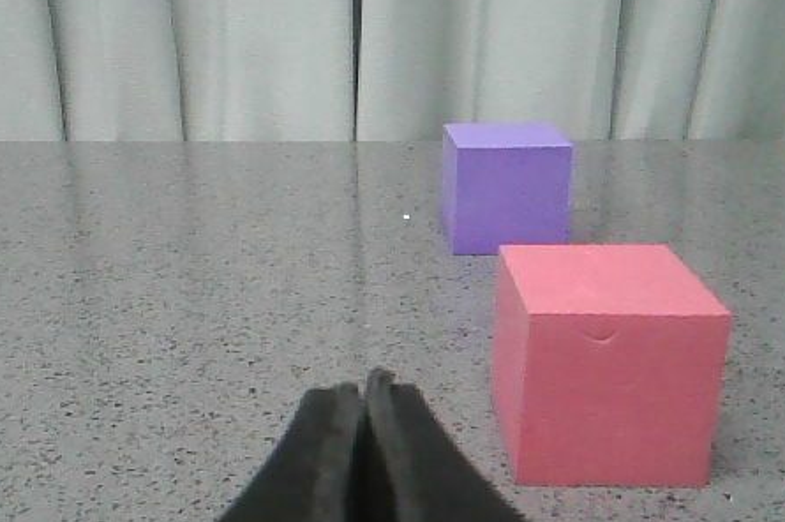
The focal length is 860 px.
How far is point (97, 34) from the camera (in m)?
0.70
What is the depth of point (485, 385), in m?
0.33
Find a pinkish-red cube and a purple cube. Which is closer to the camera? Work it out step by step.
Pinkish-red cube: pixel (611, 334), depth ≈ 25.6 cm
Purple cube: pixel (505, 168), depth ≈ 44.9 cm
Depths: 25.6 < 44.9
Closer to the camera: pinkish-red cube
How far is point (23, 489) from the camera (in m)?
0.27
